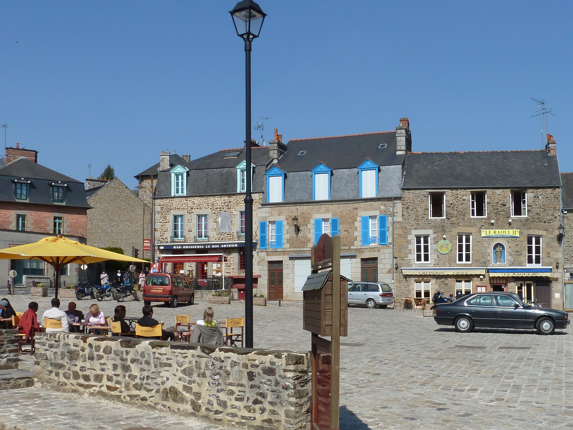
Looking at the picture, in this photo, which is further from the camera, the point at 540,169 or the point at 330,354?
the point at 540,169

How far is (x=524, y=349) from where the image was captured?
1480 cm

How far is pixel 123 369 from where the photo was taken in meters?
8.08

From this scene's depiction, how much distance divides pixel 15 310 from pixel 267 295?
54.4ft

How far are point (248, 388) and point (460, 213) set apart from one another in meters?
29.6

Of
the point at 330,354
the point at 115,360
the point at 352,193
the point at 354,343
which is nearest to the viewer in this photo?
the point at 330,354

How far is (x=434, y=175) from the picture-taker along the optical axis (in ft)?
115

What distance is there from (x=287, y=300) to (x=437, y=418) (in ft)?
93.0

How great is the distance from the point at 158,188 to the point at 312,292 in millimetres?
35985

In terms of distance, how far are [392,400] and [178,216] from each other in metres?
32.5

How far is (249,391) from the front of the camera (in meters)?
6.50

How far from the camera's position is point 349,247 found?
35.4 metres

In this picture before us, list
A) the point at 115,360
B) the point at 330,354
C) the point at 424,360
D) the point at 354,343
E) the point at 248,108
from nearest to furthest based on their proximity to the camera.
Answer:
the point at 330,354, the point at 115,360, the point at 248,108, the point at 424,360, the point at 354,343

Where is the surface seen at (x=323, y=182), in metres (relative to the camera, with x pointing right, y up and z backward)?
(2.18, 1.90, -36.44)

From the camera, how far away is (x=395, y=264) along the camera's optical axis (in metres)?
34.1

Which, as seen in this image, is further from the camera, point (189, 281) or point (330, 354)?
point (189, 281)

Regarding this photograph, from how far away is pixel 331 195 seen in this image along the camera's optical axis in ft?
119

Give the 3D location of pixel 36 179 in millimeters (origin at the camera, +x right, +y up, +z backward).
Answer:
(-17503, 2439, -45051)

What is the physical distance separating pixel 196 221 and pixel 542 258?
20784mm

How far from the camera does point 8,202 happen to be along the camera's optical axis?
43.4 m

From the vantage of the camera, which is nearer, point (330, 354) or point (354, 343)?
point (330, 354)

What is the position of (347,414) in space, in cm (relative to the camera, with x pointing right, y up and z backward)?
(76, -249, -752)

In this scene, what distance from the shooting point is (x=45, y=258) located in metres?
13.8
